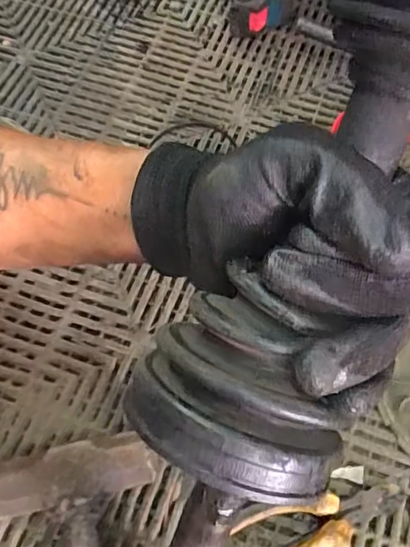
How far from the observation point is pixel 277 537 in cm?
43.7

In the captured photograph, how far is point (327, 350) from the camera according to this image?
0.583 ft

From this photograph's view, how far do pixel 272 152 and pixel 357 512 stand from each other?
13.91 inches

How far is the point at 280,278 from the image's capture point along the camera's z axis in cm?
18.2

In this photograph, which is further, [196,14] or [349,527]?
[196,14]

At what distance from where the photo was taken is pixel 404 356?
47.9 centimetres

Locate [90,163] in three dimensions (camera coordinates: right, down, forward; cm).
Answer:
(-5.3, -5.3, 24.8)

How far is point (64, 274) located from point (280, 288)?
0.39 metres

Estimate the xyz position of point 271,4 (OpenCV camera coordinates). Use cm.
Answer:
(7.9, -31.6, 57.7)

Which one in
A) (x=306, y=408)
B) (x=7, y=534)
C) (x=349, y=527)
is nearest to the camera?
(x=306, y=408)

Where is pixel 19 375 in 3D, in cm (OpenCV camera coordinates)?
(-16.3, 8.7, 50.1)

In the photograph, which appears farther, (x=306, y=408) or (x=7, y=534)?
(x=7, y=534)

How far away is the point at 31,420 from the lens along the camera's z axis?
48.9 cm

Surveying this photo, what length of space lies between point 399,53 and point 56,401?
42.9cm

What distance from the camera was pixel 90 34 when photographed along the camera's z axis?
63.7cm

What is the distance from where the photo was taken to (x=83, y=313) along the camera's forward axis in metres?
0.52

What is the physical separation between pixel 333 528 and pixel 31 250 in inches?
12.49

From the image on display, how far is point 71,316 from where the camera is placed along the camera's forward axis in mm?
521

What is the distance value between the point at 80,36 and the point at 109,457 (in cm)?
48.9

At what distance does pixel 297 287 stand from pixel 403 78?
0.258 ft

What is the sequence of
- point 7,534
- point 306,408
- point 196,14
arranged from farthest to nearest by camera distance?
point 196,14 > point 7,534 > point 306,408

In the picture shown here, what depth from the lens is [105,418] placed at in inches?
19.19

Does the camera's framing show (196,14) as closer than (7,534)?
No
